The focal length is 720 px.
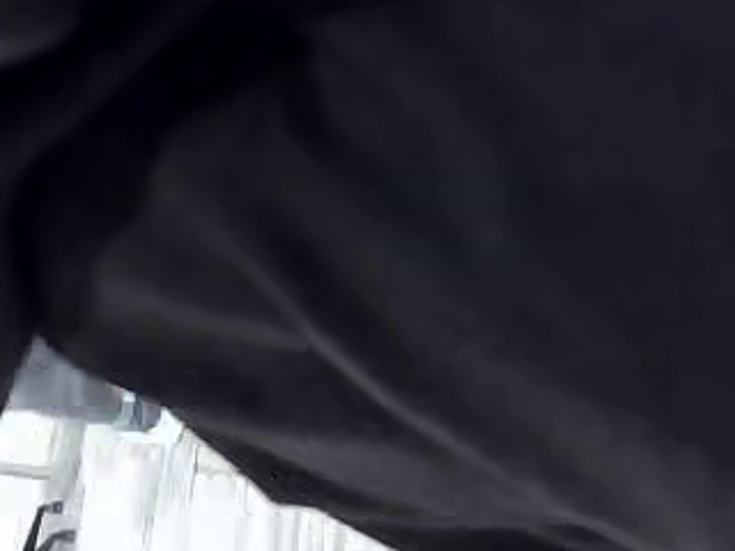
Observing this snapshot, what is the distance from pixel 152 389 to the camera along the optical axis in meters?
0.094

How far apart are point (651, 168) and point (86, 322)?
67mm

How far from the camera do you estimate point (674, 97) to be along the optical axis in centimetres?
6.4

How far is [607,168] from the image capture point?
0.065 meters

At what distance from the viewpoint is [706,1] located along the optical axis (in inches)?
2.48

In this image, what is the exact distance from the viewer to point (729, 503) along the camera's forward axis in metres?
0.063

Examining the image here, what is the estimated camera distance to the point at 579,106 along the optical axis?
2.57 inches

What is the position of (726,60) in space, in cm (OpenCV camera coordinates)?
(3.1, -1.8, 6.3)

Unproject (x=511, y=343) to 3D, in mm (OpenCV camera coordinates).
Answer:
(13, 6, 67)

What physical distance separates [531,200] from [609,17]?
17 mm

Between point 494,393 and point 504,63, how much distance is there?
0.102 feet

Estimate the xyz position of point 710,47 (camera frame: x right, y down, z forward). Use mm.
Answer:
(30, -20, 63)

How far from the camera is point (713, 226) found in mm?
63

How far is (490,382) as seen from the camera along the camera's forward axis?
6.9 cm

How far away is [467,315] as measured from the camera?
0.068 meters

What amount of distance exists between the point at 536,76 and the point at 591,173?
0.010 meters
